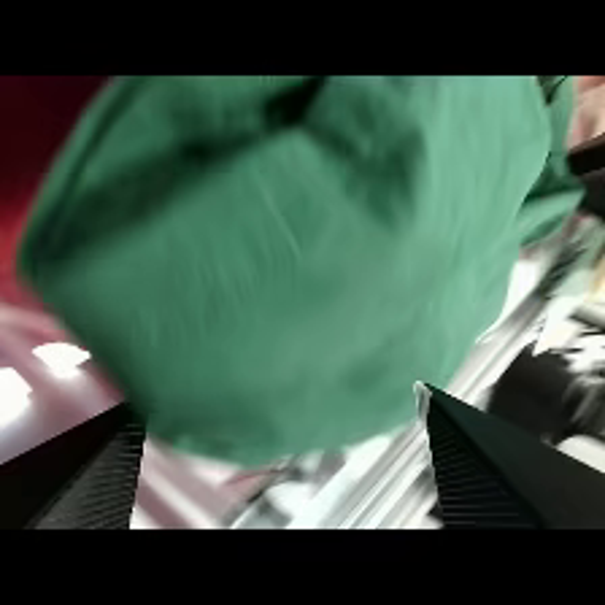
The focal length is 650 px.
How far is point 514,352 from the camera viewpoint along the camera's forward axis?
2.432ft

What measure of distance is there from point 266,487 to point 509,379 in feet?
1.325

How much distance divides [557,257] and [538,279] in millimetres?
46

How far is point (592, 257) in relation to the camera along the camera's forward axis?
2.580 feet

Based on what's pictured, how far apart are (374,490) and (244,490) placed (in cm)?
21.8

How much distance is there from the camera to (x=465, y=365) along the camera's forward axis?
26.76 inches

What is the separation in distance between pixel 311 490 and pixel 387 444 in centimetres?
11.8

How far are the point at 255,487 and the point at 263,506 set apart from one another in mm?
25

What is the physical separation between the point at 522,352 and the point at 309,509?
379 mm

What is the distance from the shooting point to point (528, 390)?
0.711m

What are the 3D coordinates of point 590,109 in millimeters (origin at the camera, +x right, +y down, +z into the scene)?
(289, -191, 609)

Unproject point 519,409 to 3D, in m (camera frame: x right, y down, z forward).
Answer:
(0.262, 0.106, 0.715)

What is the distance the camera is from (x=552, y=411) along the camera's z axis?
0.696 m

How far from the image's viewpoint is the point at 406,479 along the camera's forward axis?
0.616 meters

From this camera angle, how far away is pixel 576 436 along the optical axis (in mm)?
701

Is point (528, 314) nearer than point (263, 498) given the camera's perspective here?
No

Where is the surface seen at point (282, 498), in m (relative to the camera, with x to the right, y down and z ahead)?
(0.000, 0.126, 0.442)

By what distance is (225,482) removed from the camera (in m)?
0.375

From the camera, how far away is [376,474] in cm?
57.7
